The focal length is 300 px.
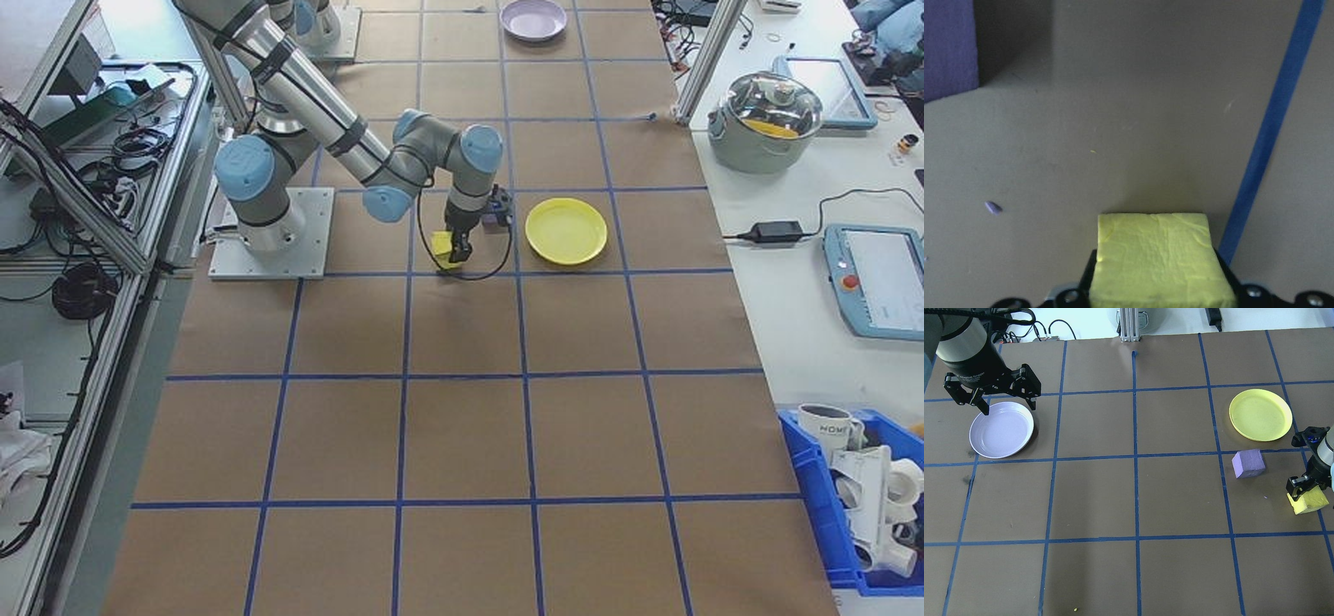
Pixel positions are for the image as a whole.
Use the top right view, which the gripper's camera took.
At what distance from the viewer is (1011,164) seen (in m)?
0.156

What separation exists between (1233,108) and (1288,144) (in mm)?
36

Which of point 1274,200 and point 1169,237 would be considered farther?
point 1274,200

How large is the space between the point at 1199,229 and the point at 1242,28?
0.322 feet

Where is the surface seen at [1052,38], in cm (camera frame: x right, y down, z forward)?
(-3.6, -5.3, 13.6)

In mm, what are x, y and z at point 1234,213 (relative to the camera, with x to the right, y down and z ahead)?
(58, 34, 167)

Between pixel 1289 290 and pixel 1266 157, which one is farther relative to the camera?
pixel 1289 290

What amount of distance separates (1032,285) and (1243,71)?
0.562 feet

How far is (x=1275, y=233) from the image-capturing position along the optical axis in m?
0.172

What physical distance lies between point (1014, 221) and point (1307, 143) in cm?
16.4

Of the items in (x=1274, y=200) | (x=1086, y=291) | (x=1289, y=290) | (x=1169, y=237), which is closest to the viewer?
(x=1086, y=291)

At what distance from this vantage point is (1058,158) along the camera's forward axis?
0.155 metres

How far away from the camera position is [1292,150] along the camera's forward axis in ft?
0.508

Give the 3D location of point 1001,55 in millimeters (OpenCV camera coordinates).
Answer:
(-61, -46, 138)

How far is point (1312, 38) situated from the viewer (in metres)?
0.137

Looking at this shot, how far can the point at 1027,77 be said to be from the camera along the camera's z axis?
142mm

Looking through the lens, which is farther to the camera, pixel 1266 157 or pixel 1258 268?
pixel 1258 268

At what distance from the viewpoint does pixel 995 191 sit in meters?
0.161

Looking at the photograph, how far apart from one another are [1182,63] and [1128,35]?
0.092 feet

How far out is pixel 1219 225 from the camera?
17.0 centimetres

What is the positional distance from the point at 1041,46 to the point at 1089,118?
4.0cm

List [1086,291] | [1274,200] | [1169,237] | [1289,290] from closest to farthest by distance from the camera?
[1086,291] → [1169,237] → [1274,200] → [1289,290]

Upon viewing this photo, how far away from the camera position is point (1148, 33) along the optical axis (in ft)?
0.445
